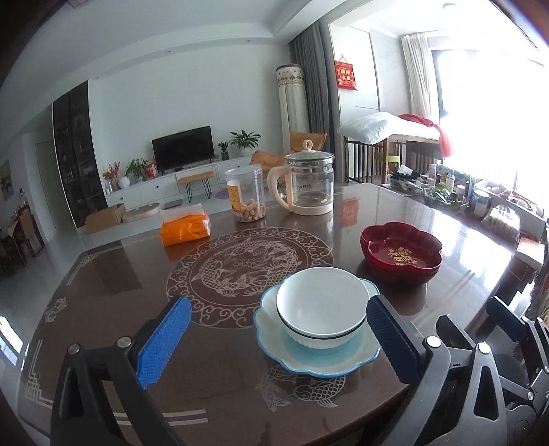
[INFO] the brown table @ [103, 281] → point [185, 68] length: 3166 millimeters
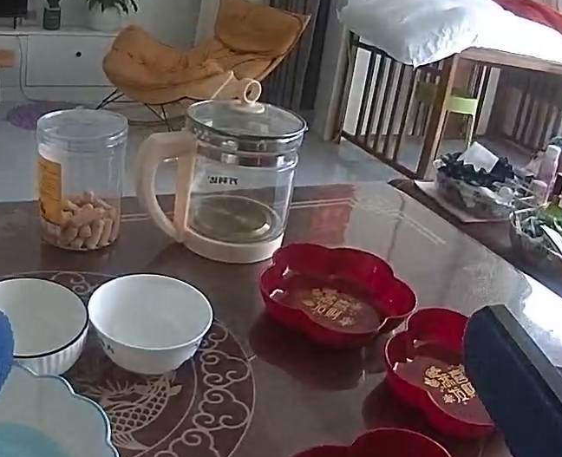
[INFO] point [258, 400] → the snack jar @ [81, 179] length: 330 millimeters
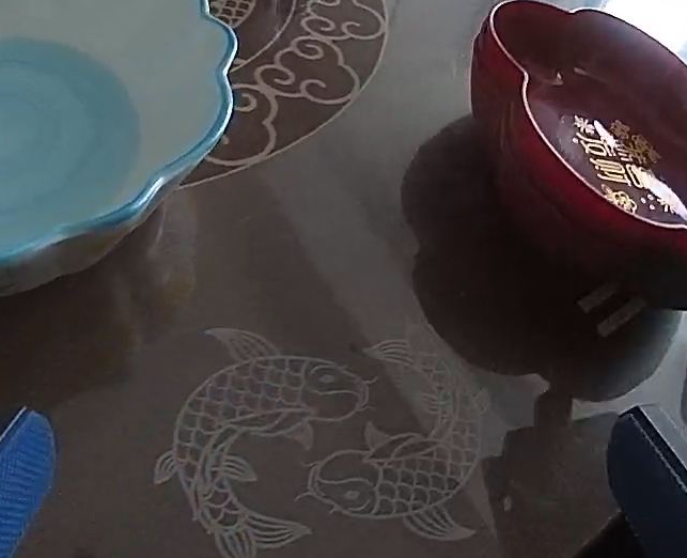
[INFO] point [284, 145] → the red plates @ [618, 137] length: 182 millimeters
